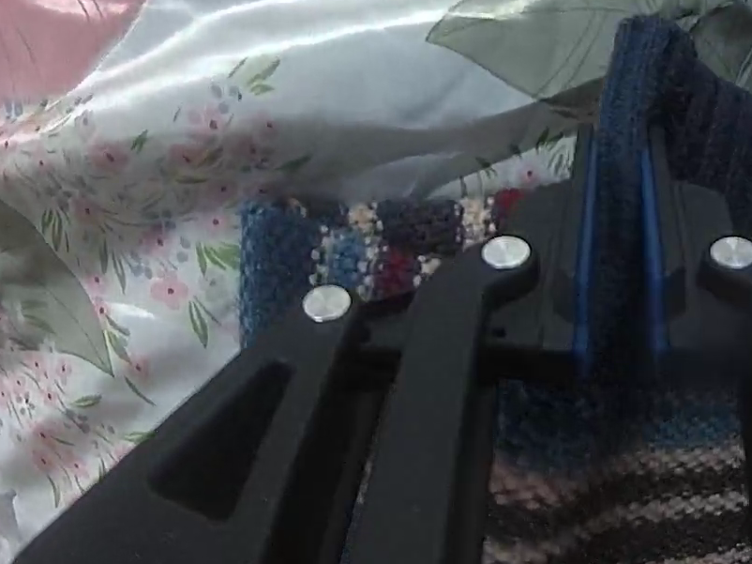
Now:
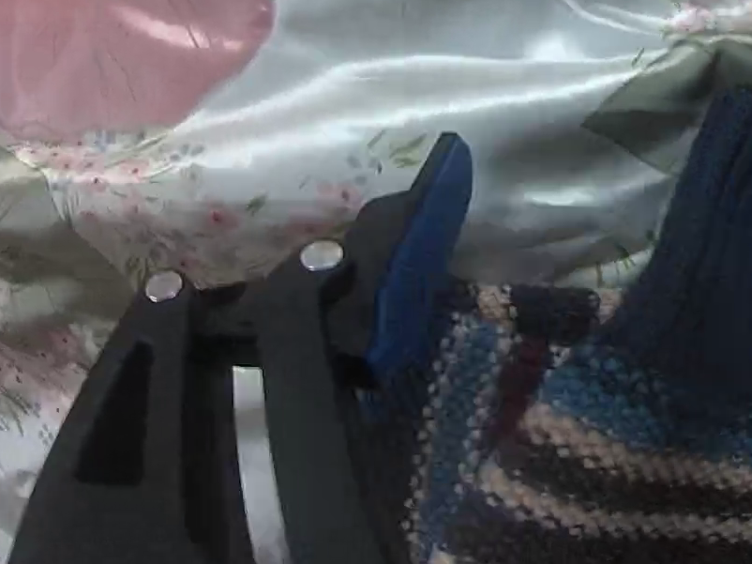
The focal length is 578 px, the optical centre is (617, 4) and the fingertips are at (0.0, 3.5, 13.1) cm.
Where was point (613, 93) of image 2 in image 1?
[455, 13]
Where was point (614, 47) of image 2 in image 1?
out of view
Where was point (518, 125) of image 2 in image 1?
[368, 50]
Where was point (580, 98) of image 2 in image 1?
[424, 22]
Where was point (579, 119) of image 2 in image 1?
[424, 37]
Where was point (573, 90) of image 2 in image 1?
[416, 17]
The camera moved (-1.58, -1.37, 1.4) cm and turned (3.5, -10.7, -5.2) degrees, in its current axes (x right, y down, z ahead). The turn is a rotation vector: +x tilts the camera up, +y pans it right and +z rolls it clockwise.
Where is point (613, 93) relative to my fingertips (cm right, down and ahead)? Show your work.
Match in image 1: (455, 13)
Lens distortion: small
With the camera's turn undone = (455, 13) rotated by (-3.5, 10.7, 5.2) degrees = (565, 38)
Shift in y = 38 - 93 = -55 px
Pixels from centre = 38 - 4 = 34 px
Depth = (focal length * move down - pixels from centre * move ahead) / shift = (578 * (-1.37) - 34 * 1.4) / (-55) = (-791.86 - 47.6) / (-55) = -839.46 / (-55) = 15.3 cm
Right of the camera = (x - centre x) * depth / focal length = (613 - 617) * 15.3 / 578 = -0.1 cm
Down from the camera = (y - centre y) * depth / focal length = (93 - 4) * 15.3 / 578 = 2.4 cm
Offset = (right, down, depth) - fingertips = (-0.1, 2.4, 15.3) - (0.0, 3.5, 13.1) = (-0.1, -1.1, 2.2) cm
If I closed now, would that point be between the fingertips? no
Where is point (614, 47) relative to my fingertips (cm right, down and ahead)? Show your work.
Match in image 1: out of view, so can't triangulate
Depth by eye ≈ 15.8 cm
Right of the camera = (x - centre x) * depth / focal length = (614 - 617) * 15.8 / 578 = -0.1 cm
Down from the camera = (y - centre y) * depth / focal length = (47 - 4) * 15.8 / 578 = 1.2 cm
Offset = (right, down, depth) - fingertips = (-0.1, 1.2, 15.8) - (0.0, 3.5, 13.1) = (-0.1, -2.3, 2.7) cm
If I closed now, would that point be between the fingertips? no
